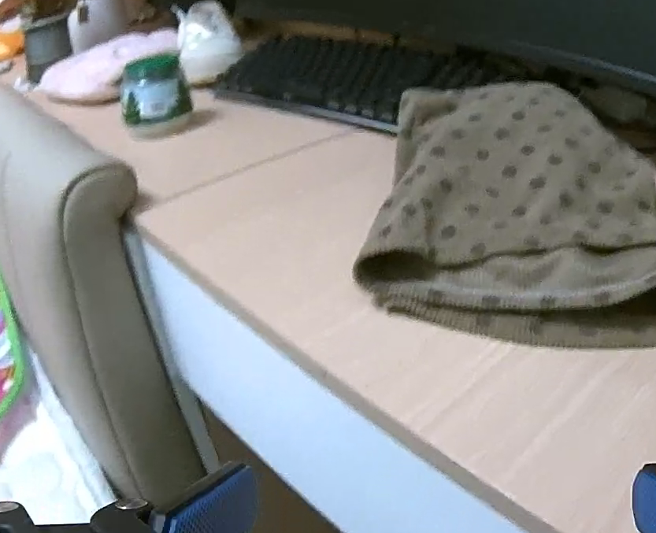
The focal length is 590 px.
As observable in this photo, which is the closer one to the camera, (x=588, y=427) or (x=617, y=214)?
(x=588, y=427)

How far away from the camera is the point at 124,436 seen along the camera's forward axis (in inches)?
21.80

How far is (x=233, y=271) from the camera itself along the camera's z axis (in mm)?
400

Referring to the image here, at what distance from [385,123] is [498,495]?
0.414m

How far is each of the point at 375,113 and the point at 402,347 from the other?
32.5cm

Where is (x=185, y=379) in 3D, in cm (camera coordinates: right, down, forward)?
(-13.4, 10.1, 51.5)

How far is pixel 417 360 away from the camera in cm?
31.1

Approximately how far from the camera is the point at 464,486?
25.3 cm

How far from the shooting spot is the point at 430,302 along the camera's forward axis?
0.343 metres

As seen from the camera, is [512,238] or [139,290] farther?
[139,290]

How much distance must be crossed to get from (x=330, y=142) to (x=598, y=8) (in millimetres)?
291

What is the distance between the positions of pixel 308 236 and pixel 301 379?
0.423ft

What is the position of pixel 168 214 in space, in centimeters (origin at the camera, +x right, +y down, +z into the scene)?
(-13.8, -4.5, 48.2)

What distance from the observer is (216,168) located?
0.550 metres

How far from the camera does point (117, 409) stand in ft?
1.768

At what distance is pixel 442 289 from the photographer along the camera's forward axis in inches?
13.27

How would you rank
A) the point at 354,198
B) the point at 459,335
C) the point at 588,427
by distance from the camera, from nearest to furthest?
the point at 588,427
the point at 459,335
the point at 354,198

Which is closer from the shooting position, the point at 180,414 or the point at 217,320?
the point at 217,320

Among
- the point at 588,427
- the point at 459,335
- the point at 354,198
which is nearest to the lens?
the point at 588,427

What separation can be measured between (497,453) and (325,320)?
0.135 metres

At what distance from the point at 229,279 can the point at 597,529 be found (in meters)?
0.279

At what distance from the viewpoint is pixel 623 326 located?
0.308 metres

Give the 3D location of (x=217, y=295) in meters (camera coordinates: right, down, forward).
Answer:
(-0.076, 0.019, 0.388)
